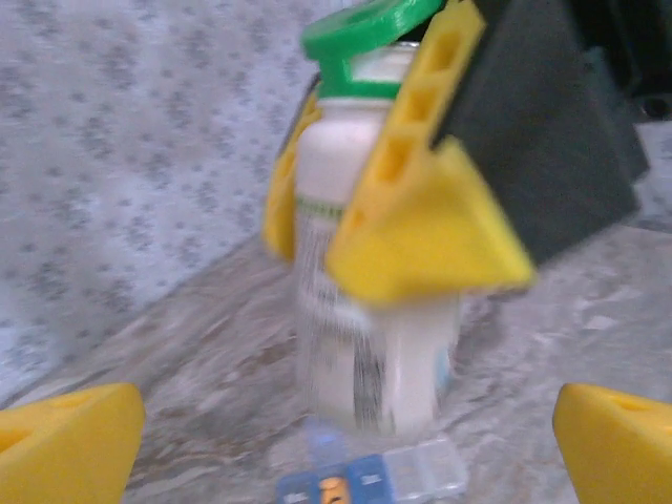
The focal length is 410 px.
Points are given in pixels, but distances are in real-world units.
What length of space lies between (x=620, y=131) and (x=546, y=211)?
32 millimetres

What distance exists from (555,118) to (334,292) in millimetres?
60

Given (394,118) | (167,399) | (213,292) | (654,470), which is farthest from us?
(213,292)

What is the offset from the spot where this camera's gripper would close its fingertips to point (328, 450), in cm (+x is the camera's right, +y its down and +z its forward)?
(-1.3, 14.0, 26.9)

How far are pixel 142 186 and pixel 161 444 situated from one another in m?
0.320

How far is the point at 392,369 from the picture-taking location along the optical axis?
105mm

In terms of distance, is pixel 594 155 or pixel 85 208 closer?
pixel 594 155

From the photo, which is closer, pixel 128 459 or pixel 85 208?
pixel 128 459

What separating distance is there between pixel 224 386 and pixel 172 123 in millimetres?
353

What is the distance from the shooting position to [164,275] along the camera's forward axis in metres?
0.590

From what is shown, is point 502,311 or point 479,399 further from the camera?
point 502,311

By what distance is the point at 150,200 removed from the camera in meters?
0.550

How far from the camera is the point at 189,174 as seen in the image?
1.932 feet

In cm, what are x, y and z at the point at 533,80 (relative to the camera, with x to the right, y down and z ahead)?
(3.4, -3.0, 7.2)

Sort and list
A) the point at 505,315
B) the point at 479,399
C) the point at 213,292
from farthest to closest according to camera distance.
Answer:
the point at 213,292, the point at 505,315, the point at 479,399

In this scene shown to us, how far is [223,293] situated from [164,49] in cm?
32.7

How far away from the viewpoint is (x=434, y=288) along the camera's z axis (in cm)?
8.5

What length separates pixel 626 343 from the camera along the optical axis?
41.7cm

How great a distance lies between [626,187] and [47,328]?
57.5 cm

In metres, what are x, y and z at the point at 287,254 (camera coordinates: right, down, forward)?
(-0.018, 0.001, 0.134)

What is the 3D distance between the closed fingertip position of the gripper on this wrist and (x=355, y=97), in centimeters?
7.2

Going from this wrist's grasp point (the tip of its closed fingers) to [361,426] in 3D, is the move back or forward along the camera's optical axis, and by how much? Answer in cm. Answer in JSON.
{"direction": "forward", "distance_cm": 1.9}

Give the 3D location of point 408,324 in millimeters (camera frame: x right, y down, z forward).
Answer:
(17, 18, 102)

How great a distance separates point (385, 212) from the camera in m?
0.077

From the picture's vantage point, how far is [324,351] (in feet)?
0.360

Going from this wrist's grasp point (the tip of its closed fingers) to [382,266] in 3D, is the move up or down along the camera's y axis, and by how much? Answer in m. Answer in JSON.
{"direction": "up", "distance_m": 0.032}

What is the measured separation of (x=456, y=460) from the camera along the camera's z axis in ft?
1.100
